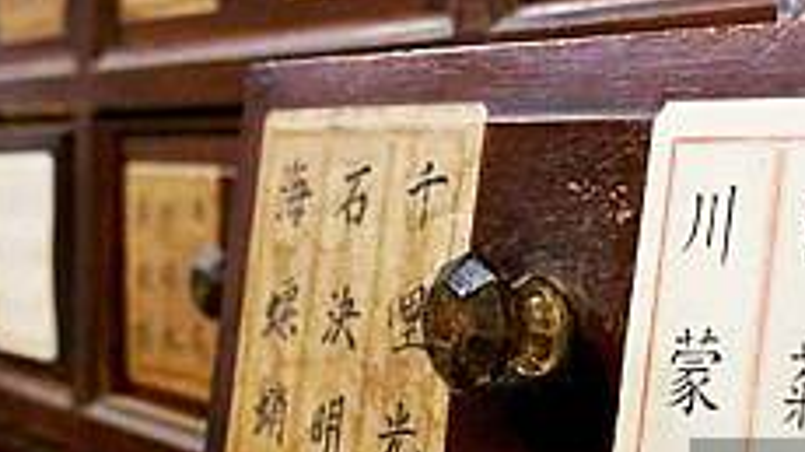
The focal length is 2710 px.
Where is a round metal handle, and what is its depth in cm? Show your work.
Location: (495, 327)
Edges: (425, 313), (568, 341)
Apparent size = √((568 − 425)² + (341 − 313)²) = 146 px
True size ≈ 2.7 cm
Depth = focal length × true size / apparent size = 2710 × 2.7 / 146 = 50.1 cm
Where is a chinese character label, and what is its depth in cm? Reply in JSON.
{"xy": [351, 310], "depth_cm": 56.4}
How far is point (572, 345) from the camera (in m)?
0.505
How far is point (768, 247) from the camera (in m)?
0.468
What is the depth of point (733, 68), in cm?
48.5
